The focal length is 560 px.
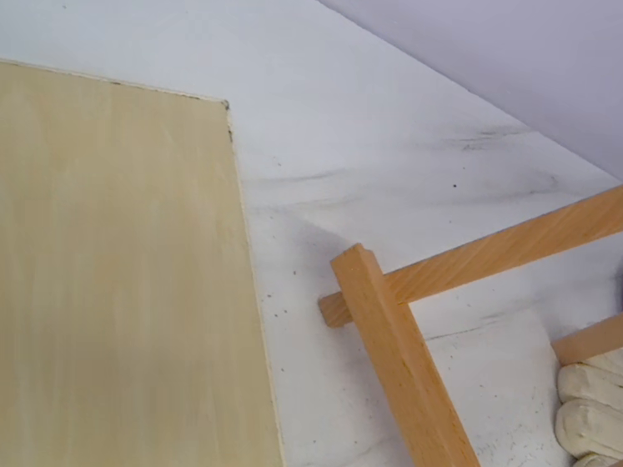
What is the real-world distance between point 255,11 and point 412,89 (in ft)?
0.492

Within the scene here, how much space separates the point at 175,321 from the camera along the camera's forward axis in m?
0.305

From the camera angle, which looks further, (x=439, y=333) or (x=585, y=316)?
(x=585, y=316)

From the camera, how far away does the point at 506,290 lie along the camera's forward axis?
46.2 cm

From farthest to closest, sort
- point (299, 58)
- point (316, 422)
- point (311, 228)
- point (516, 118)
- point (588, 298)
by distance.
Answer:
point (516, 118) > point (588, 298) > point (299, 58) > point (311, 228) > point (316, 422)

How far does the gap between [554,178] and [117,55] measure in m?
0.411

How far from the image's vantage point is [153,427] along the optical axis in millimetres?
270

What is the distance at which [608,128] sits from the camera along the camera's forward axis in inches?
24.00

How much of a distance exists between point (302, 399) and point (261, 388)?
29mm

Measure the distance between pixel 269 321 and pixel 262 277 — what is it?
28 millimetres

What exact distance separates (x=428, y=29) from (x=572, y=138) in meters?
0.192

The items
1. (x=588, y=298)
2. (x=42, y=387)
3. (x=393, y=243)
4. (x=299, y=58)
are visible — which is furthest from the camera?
(x=588, y=298)

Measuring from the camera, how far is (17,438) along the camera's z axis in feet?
0.776

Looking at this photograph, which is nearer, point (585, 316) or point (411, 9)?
point (585, 316)

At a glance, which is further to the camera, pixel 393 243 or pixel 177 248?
pixel 393 243

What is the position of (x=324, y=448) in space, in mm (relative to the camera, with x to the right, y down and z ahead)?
(6, 118, 316)

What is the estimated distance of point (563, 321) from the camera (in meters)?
0.480

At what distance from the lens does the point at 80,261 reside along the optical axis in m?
0.294

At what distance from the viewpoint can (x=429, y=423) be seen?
29.1 centimetres

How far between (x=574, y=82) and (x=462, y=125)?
123 mm

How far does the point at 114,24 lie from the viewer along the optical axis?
15.29 inches

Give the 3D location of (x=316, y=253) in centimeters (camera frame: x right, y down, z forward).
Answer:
(0.1, 1.5, 38.2)

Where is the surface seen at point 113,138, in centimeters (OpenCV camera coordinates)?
(-12.2, -5.3, 34.4)
